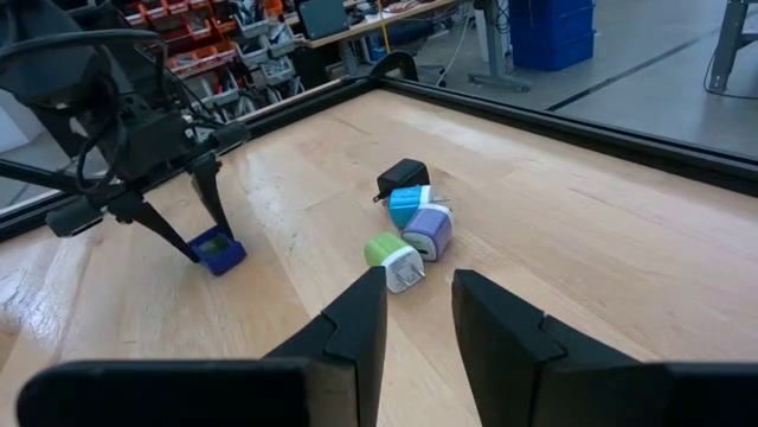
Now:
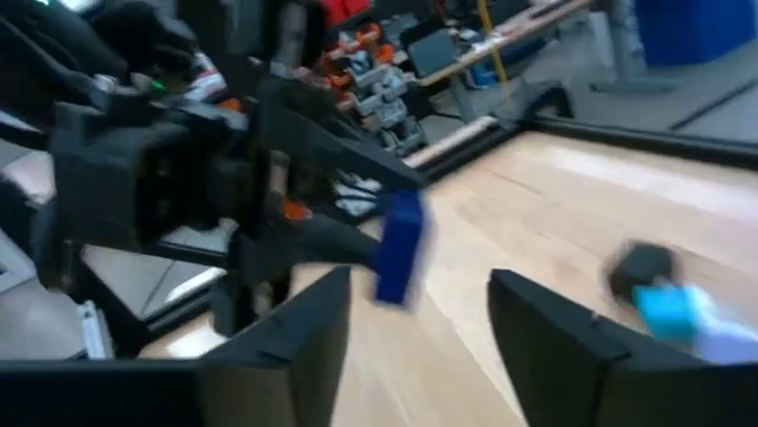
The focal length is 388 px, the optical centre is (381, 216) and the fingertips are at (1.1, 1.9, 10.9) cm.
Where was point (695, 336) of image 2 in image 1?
[413, 215]
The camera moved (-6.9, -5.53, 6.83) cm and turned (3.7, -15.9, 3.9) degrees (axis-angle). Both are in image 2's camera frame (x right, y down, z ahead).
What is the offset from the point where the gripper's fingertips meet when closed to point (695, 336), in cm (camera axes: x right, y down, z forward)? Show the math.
Same point in image 1: (413, 215)
Lens distortion: small
Corrected for the turn = (413, 215) rotated by (-3.7, 15.9, -3.9) degrees = (528, 235)
Parallax in x = 528 - 695 = -167 px
Pixels from centre = 528 - 381 = 147 px
Depth = (focal length · move right - pixels from centre · move ahead) / parallax = (388 · (-6.9) - 147 · 6.83) / (-167) = (-2677.2 - 1004.01) / (-167) = -3681.21 / (-167) = 22.0 cm
Right of the camera ≈ 18.0 cm
Down from the camera ≈ 6.8 cm
From the fingertips = (right, down, depth) - fingertips = (18.0, 6.8, 22.0) - (1.1, 1.9, 10.9) = (16.9, 4.9, 11.1) cm
Would the fingertips close on that exact spot? no
